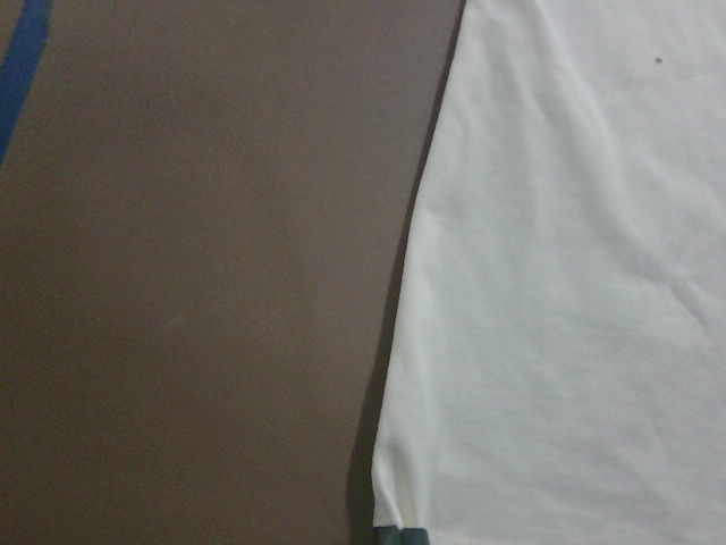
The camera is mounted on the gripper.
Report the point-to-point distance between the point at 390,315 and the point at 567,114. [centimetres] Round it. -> 10 cm
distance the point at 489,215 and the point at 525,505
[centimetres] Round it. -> 10 cm
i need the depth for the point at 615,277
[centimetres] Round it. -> 18 cm
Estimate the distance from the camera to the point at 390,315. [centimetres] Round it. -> 17 cm
